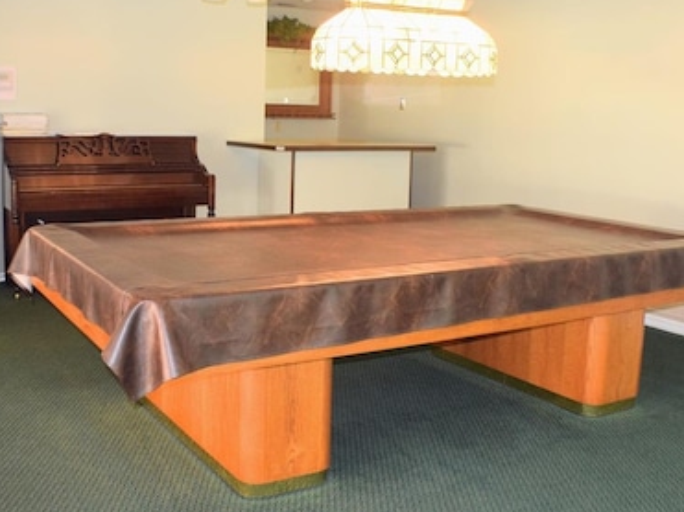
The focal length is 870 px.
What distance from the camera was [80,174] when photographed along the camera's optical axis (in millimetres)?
6035

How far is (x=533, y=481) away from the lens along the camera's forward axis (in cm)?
334

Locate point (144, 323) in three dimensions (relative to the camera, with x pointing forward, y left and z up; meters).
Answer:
(2.47, 0.56, -0.19)

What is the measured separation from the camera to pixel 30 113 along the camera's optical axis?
6258mm

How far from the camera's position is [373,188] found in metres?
7.04

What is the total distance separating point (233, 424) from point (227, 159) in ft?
13.8

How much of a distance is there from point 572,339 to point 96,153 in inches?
145

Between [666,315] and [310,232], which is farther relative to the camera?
[666,315]

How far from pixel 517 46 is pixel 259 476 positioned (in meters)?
4.71

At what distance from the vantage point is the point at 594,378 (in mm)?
3995

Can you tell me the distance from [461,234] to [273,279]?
1.51 m

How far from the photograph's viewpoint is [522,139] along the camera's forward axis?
268 inches

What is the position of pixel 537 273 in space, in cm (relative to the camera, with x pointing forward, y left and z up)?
(327, -73, -6)

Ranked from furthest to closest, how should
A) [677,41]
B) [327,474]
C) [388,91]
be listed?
[388,91], [677,41], [327,474]

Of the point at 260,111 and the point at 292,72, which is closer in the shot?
the point at 260,111

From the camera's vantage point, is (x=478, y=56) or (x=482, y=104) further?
(x=482, y=104)

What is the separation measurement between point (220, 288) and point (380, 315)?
563 mm

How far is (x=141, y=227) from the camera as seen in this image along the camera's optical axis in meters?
3.81

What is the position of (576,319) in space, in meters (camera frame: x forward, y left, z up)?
(3.64, -0.96, -0.26)

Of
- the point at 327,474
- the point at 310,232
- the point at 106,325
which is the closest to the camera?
the point at 106,325

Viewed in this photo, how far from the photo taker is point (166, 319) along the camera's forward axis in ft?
8.09

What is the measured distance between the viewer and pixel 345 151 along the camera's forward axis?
6.83 metres

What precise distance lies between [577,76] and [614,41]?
0.39m
